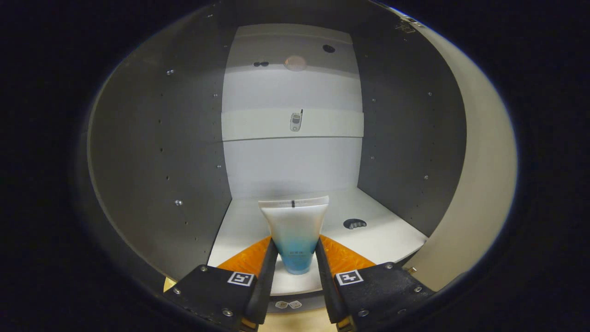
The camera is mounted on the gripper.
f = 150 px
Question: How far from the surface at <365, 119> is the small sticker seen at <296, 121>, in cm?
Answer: 17.3 centimeters

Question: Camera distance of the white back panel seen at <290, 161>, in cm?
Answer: 34.1 centimeters

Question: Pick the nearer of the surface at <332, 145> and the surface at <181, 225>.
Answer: The surface at <181, 225>

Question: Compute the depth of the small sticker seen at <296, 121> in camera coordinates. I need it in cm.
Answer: 31.2 centimeters

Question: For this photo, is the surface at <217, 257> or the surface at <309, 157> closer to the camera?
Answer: The surface at <217, 257>

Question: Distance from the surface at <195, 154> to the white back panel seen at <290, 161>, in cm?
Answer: 20.9 centimeters

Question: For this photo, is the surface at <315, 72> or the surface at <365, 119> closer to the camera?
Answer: The surface at <315, 72>

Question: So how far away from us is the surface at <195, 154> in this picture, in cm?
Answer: 17.6 centimeters

